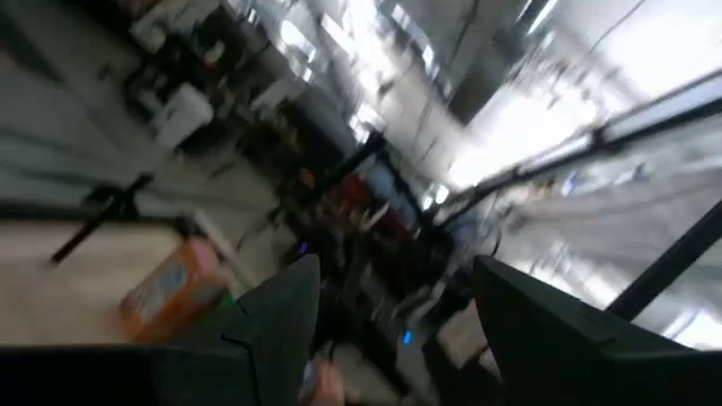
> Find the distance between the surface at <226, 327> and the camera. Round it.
6 centimeters.
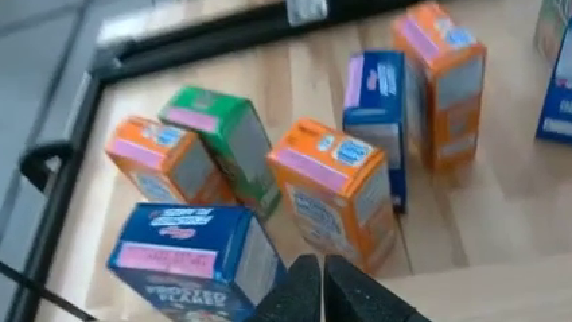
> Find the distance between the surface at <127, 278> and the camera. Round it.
23 centimeters.
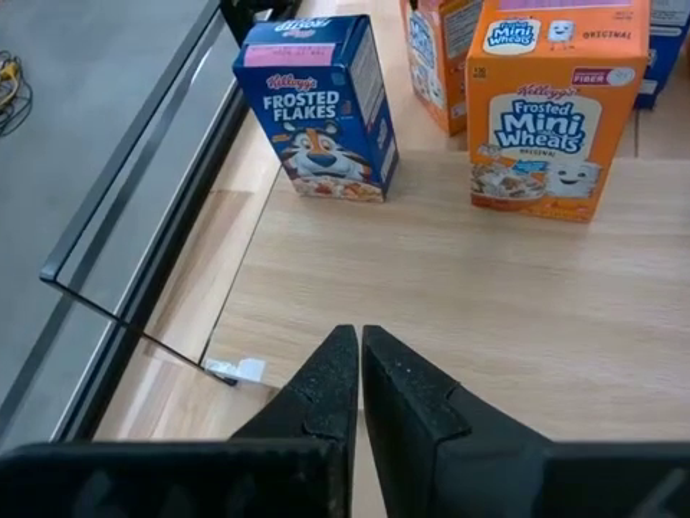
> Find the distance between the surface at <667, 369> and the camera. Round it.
25 centimeters.
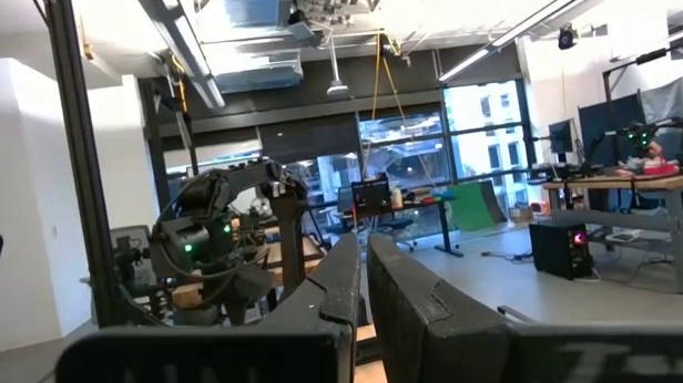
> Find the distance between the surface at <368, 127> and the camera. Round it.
494 centimeters.
